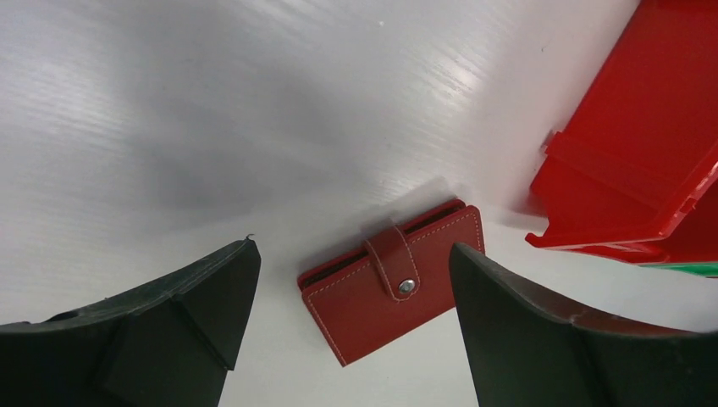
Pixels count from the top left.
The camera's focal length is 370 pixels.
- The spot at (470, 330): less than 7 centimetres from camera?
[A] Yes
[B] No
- B
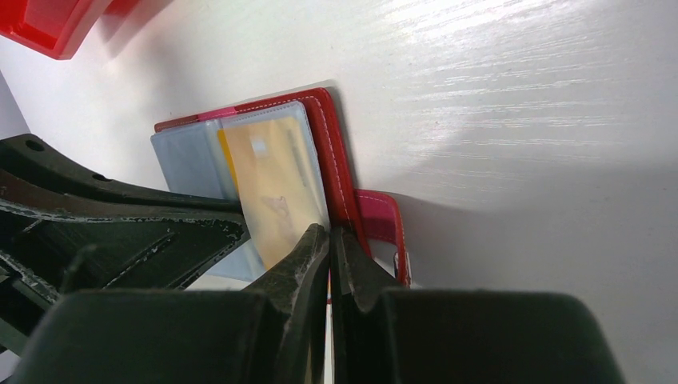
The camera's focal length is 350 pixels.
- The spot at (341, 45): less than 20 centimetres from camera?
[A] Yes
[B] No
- A
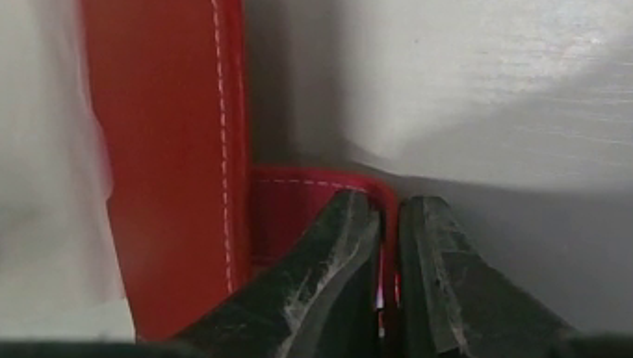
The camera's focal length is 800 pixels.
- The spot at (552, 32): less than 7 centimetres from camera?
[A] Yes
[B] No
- B
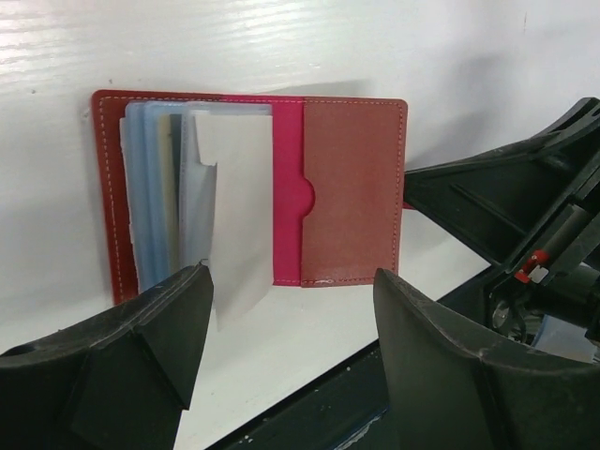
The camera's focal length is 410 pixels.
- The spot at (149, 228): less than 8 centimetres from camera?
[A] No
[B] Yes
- A
